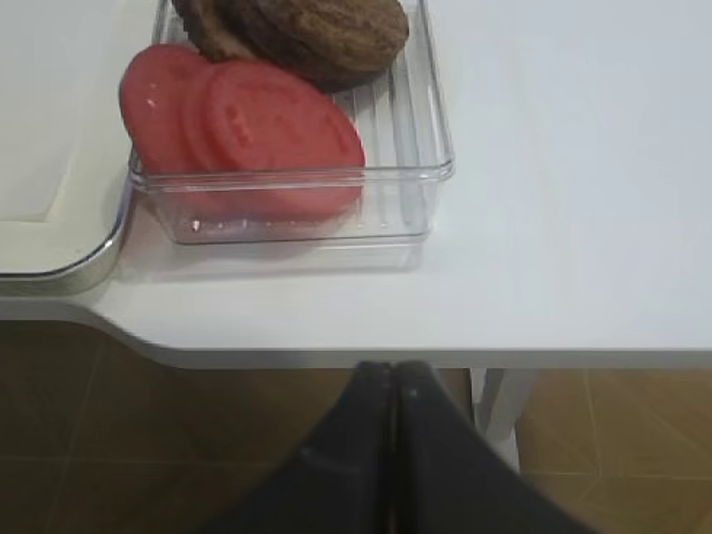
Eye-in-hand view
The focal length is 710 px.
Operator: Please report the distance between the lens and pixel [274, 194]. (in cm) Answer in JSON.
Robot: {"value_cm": 29.4}
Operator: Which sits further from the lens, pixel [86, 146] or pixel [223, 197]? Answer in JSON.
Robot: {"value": "pixel [86, 146]"}
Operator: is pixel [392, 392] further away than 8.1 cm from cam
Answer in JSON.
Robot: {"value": true}
